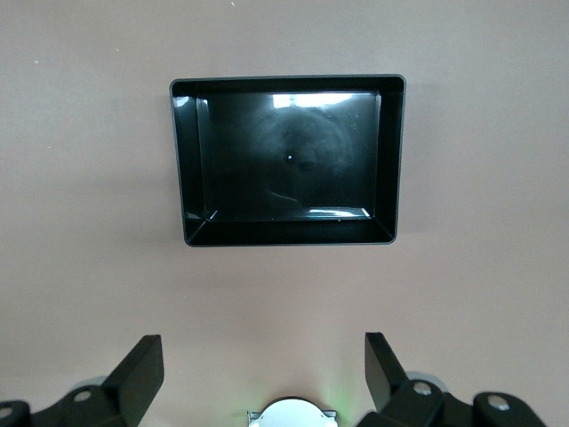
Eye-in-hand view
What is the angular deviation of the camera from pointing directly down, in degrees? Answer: 15°
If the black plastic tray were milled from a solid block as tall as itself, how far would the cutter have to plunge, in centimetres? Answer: 9.2 cm
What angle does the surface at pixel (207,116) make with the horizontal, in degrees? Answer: 1°
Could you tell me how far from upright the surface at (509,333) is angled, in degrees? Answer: 90°
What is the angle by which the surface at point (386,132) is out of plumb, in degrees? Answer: 6°
